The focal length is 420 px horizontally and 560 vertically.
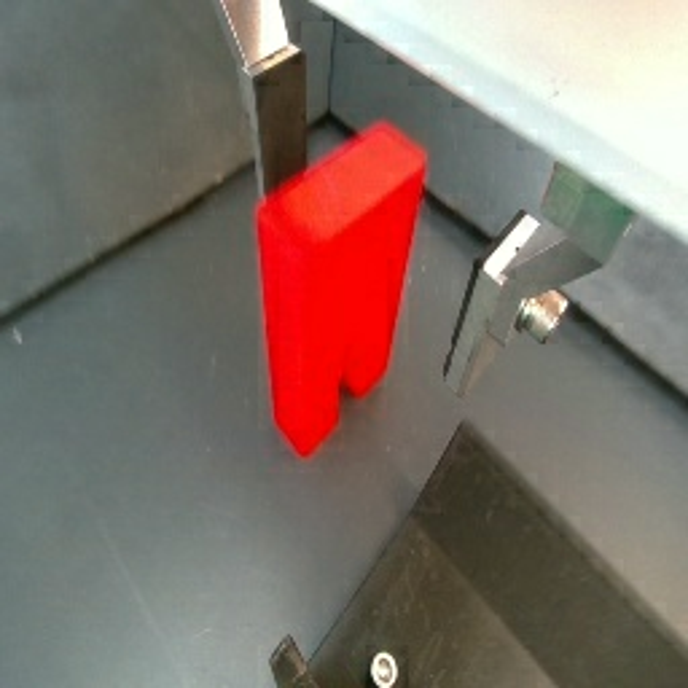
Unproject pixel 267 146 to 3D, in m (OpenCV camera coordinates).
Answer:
(-0.025, -0.054, 0.151)

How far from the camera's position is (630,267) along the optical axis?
23.9 cm

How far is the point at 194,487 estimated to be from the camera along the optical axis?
0.645 feet

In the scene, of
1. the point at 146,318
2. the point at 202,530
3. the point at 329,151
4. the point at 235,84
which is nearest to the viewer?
the point at 202,530

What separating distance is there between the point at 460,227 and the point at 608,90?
0.787 feet

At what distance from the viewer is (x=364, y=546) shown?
189mm

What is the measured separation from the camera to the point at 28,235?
232mm

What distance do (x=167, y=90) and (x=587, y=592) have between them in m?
0.302

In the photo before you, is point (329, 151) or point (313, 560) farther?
point (329, 151)

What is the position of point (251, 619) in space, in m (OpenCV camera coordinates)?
(-0.035, 0.084, 0.172)

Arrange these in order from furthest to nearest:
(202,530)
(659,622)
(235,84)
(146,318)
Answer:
1. (235,84)
2. (146,318)
3. (202,530)
4. (659,622)

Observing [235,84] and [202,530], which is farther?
[235,84]

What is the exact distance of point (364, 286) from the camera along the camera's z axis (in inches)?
6.52

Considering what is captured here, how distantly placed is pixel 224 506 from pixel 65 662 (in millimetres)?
72

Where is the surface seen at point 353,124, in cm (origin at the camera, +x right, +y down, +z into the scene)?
(1.4, -13.2, 33.3)

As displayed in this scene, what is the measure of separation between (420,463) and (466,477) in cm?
3.5

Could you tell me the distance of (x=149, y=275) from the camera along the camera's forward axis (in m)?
0.256

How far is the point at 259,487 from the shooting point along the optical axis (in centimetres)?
19.9

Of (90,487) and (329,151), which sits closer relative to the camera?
(90,487)

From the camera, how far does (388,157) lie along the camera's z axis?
15.6 centimetres

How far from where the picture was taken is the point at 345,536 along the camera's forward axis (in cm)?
19.0

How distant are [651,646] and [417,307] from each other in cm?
15.9

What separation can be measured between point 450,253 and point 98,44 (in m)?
0.237
